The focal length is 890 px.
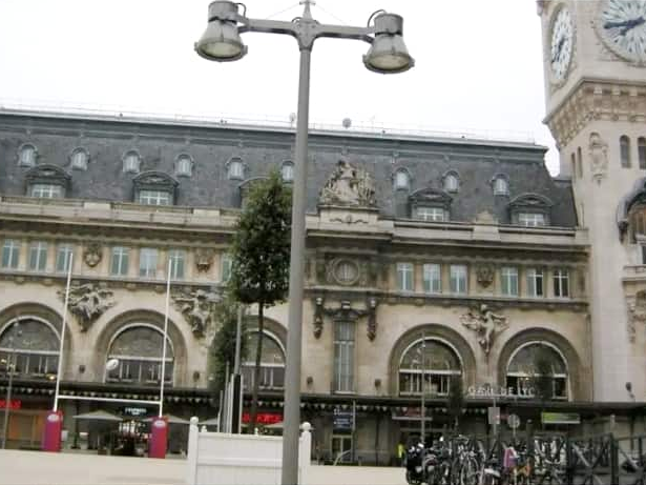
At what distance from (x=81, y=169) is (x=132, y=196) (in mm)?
4457

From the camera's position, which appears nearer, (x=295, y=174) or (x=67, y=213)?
(x=295, y=174)

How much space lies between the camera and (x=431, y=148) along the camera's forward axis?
65134 mm

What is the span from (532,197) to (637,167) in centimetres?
740

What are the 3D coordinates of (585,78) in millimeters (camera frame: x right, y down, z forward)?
(16892, -10541, 57298)

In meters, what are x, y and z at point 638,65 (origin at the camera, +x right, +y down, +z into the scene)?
(20.55, -11.51, 58.08)

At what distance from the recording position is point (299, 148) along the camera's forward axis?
1209cm

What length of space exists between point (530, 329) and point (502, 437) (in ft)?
107

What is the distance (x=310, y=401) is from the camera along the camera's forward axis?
177 feet

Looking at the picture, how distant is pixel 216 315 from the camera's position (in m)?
50.9

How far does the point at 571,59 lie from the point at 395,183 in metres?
14.5

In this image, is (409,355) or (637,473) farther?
(409,355)

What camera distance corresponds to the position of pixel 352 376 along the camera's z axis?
181ft

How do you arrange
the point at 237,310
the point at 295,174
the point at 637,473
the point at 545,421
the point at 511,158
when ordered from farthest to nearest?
the point at 511,158 → the point at 545,421 → the point at 237,310 → the point at 637,473 → the point at 295,174

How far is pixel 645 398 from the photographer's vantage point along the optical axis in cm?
5388

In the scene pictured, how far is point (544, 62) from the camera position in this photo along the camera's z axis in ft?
214

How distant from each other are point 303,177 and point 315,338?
43.8m

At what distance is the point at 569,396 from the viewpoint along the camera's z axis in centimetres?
5644

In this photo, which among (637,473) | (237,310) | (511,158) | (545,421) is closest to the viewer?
(637,473)

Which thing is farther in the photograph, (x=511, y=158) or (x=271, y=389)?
(x=511, y=158)

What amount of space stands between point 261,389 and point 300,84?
4419 centimetres

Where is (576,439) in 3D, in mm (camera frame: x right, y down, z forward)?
(6041, 4687, 21251)

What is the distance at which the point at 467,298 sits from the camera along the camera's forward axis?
57.3 m
